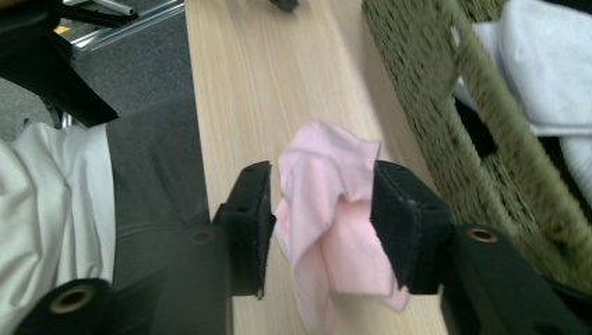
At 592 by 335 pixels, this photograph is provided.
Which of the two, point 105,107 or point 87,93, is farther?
point 105,107

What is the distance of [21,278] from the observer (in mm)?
272

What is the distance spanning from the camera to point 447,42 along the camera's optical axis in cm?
14.9

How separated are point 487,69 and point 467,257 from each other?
0.100 metres

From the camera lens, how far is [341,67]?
276 millimetres

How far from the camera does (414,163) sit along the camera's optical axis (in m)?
0.237

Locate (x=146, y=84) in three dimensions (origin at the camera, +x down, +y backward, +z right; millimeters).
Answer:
(-323, -1180, -584)

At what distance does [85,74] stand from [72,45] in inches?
7.66

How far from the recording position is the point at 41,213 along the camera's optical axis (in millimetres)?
303

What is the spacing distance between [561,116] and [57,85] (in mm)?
588

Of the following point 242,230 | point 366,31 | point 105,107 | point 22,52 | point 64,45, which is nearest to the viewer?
point 242,230

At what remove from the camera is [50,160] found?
355 mm

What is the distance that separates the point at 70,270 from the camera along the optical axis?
30.1 centimetres

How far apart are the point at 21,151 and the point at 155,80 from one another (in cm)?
91.6

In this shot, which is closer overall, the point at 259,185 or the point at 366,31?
the point at 259,185

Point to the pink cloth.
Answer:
[332, 215]

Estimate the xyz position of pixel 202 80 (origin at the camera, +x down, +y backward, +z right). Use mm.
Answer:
(-88, -307, -93)

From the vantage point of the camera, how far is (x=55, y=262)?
294 mm
